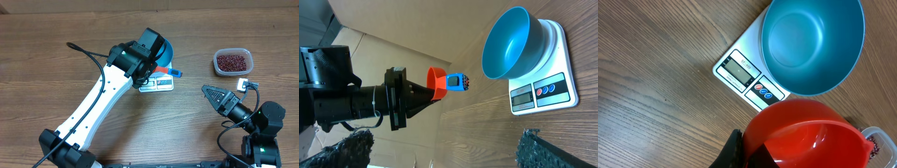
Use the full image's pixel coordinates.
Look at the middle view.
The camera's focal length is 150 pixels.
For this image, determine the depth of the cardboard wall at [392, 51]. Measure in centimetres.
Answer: The camera is 102.0 cm from the cardboard wall at [392, 51].
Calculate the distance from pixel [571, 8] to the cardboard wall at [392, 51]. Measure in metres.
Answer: Best guess: 0.945 m.
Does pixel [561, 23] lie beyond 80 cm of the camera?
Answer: Nope.
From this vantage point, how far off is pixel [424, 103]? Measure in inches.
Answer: That's 11.2 in.
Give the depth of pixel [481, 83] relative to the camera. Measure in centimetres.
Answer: Approximately 61.3 cm.
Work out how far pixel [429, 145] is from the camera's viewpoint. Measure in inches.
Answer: That's 38.2 in.
